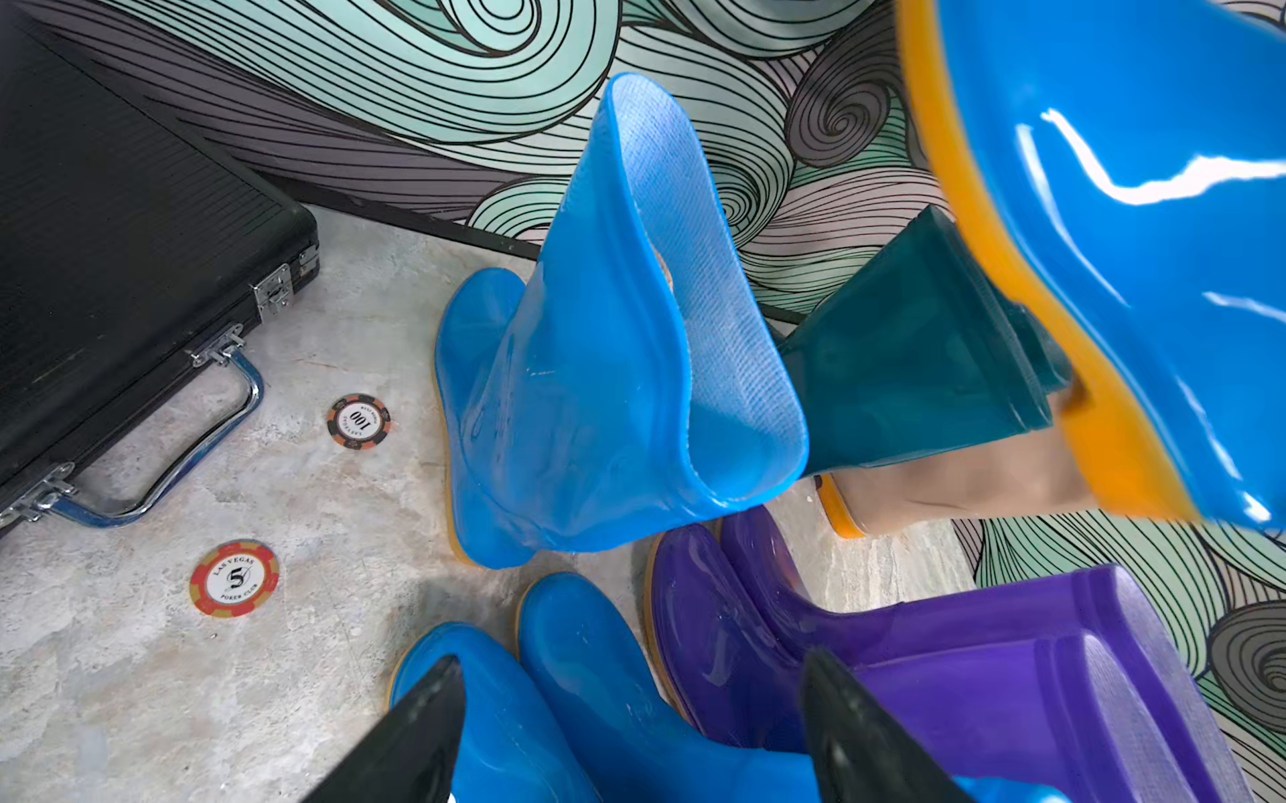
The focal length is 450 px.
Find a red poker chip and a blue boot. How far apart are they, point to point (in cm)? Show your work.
Red poker chip: at (238, 573), depth: about 26.7 cm
Blue boot: at (672, 433), depth: about 13.4 cm
Gap across the image: about 25.9 cm
Depth gap = 26.7 - 13.4 = 13.3 cm
Distance = sqrt(gap across the image^2 + depth gap^2) = sqrt(25.9^2 + 13.3^2) = 29.1 cm
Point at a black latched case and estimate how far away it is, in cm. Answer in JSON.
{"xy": [154, 246], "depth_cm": 25.8}
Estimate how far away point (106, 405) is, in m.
0.234
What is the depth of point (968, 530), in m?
0.714
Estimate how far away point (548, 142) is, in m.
0.417
